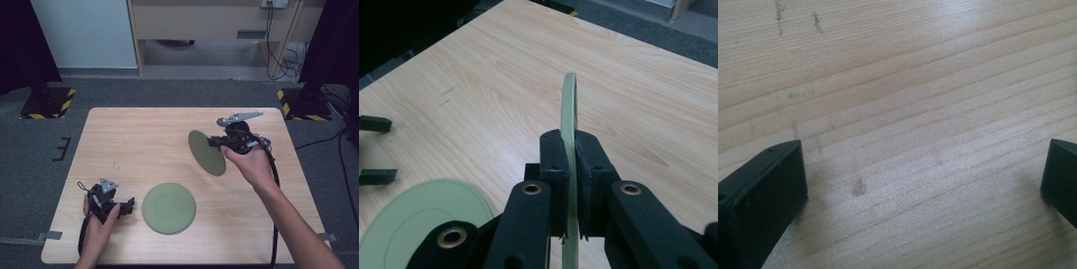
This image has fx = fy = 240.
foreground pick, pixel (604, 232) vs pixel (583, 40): pixel (604, 232)
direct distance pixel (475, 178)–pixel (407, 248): 10.2cm
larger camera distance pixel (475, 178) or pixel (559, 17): pixel (559, 17)
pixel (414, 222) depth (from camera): 28.1cm
